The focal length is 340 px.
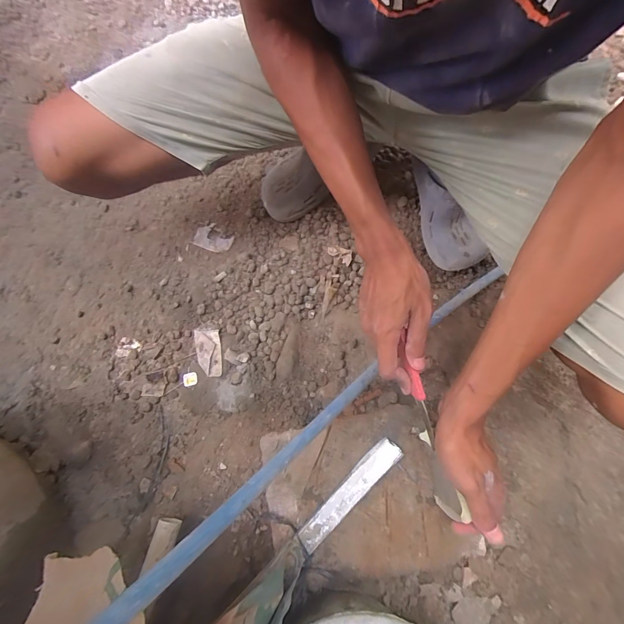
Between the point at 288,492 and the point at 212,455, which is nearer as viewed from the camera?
the point at 288,492

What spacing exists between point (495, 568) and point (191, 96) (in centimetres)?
74.2

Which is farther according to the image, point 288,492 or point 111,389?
point 111,389

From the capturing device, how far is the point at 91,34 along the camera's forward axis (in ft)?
2.934

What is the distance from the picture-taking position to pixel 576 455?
20.43 inches

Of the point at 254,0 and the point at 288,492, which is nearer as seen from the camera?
the point at 254,0

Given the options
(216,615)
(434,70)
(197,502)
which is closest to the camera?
(434,70)

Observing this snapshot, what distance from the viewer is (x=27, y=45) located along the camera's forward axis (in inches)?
35.34

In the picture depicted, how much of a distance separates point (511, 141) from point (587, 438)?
46.5 cm

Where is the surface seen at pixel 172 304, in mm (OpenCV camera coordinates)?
(-274, -16, 660)

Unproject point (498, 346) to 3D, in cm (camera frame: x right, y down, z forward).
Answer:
(18.3, 3.4, 33.0)

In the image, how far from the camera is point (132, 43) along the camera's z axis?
0.867m

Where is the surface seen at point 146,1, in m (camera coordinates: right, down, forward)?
(-0.448, -0.842, 0.911)

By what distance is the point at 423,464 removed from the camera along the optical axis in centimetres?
45.8

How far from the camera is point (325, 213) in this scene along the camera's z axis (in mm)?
675

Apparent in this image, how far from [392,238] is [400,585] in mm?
480

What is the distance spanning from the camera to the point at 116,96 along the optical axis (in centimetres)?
39.3

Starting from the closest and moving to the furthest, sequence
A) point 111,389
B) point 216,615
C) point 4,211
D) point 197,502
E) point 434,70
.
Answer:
1. point 434,70
2. point 216,615
3. point 197,502
4. point 111,389
5. point 4,211

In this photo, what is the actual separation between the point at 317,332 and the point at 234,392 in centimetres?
18.1

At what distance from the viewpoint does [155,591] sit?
0.806 feet

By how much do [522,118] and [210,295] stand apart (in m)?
0.541

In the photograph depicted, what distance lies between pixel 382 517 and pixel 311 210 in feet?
1.764

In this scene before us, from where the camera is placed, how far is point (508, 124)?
0.361 m
